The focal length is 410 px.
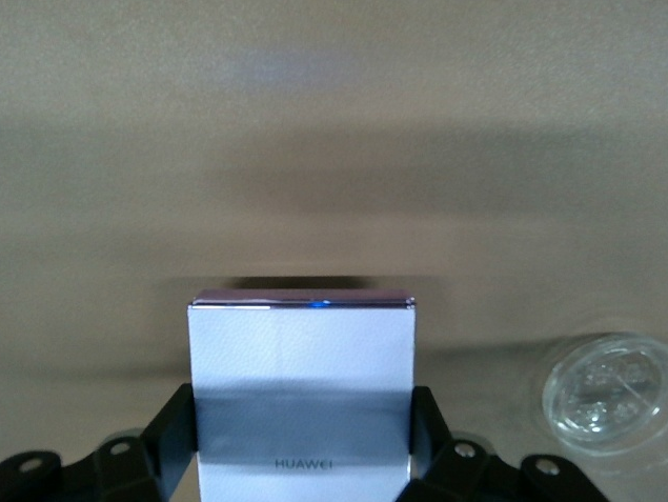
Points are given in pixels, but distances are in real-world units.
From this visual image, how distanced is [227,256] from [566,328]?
0.144 metres

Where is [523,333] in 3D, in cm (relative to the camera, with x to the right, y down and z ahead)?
(8.0, 3.5, 17.1)

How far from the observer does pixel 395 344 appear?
0.129 m

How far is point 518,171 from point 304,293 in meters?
0.090

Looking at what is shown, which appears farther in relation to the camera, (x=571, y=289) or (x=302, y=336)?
(x=571, y=289)

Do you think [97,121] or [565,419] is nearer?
[97,121]

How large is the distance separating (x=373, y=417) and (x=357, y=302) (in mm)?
39

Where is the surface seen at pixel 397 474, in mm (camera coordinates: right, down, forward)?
(21, 75, 136)

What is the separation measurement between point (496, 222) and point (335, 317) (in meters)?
0.075

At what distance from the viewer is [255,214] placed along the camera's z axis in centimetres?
15.1

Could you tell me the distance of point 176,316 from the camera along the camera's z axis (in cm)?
16.2

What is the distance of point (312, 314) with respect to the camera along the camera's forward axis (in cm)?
12.7

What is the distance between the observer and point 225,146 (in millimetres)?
143

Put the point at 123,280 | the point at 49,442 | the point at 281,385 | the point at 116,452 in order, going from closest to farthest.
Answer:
the point at 116,452 → the point at 281,385 → the point at 123,280 → the point at 49,442

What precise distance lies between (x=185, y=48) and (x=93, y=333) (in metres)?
0.114

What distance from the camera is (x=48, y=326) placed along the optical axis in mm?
161

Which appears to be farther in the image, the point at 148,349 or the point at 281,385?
the point at 148,349

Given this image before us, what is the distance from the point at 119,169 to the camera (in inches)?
5.66

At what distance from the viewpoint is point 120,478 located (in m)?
0.098

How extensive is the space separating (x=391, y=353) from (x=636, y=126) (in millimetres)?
122

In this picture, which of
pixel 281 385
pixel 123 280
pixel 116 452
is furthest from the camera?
pixel 123 280

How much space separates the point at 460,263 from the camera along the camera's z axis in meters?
0.160

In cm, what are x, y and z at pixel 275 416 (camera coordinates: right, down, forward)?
(-1.9, 5.4, 13.2)
